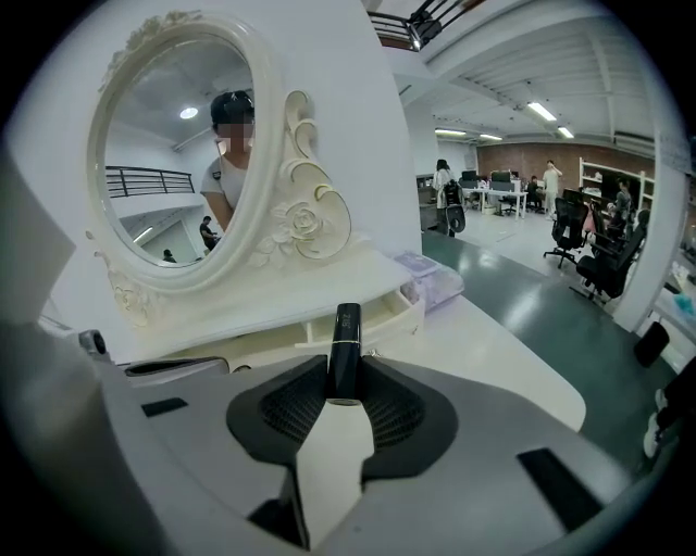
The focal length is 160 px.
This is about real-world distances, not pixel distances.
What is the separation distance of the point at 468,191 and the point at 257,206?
546.8 centimetres

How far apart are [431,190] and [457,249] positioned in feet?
5.307

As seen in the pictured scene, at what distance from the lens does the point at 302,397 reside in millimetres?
72

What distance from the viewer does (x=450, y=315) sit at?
253 mm

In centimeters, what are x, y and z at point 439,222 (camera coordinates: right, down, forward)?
(196.9, -114.3, 309.7)

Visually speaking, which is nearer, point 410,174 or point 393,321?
point 393,321

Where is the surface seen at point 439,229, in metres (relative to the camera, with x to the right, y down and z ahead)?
(1.989, -0.993, 3.152)

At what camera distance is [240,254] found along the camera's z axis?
268mm

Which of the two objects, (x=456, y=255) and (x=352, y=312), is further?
(x=456, y=255)

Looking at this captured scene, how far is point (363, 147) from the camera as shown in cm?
27.4

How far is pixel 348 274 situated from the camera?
0.277 m

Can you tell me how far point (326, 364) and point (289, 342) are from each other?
22.0 centimetres

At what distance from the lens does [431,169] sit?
297.1 centimetres

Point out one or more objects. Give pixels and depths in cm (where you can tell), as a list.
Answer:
- drawer (364,320)
- tube (346,345): 11.3 cm

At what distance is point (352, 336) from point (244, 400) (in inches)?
3.22

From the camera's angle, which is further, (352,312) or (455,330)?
(455,330)

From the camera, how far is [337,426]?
0.153m

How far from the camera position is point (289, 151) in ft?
0.736
